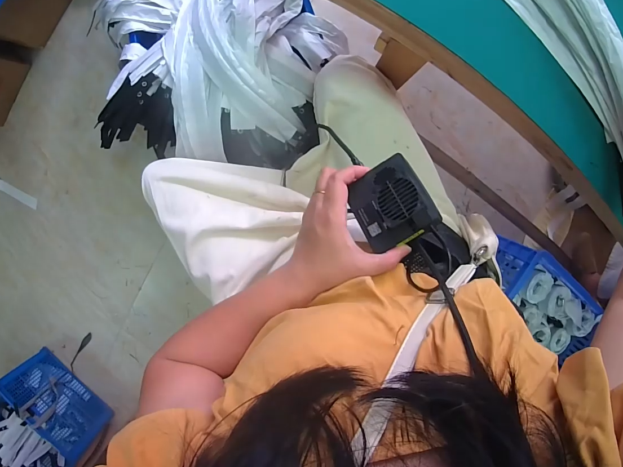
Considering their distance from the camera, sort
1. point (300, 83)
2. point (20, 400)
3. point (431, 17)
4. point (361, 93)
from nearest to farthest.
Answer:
point (431, 17) < point (361, 93) < point (300, 83) < point (20, 400)

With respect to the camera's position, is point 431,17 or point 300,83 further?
point 300,83

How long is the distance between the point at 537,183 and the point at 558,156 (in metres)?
0.819

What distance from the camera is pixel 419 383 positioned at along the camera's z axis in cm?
18.6

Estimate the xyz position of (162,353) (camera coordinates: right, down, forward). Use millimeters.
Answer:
(-159, 134, 337)

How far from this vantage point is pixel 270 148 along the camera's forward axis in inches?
25.46

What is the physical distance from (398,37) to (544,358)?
1.254 feet

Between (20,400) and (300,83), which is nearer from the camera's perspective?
(300,83)

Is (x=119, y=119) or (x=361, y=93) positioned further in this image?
(x=119, y=119)

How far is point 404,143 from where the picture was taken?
1.542 ft

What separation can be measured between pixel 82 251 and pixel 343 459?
1.268 metres

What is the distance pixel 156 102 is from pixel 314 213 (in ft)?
1.584

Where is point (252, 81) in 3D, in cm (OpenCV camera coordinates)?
(-9.5, -25.3, 53.0)

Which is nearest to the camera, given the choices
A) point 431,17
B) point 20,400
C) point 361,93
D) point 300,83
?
point 431,17

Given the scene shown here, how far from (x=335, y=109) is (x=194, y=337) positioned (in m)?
0.368

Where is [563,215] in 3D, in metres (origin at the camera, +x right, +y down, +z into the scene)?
(0.960, -0.040, 1.058)

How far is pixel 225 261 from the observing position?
486mm

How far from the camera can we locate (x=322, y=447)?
0.607 feet

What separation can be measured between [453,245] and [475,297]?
0.127 m

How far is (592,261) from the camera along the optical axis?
3.123ft

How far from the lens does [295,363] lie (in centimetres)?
23.3

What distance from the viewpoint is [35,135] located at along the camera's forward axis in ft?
3.294

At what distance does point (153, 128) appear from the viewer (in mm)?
630
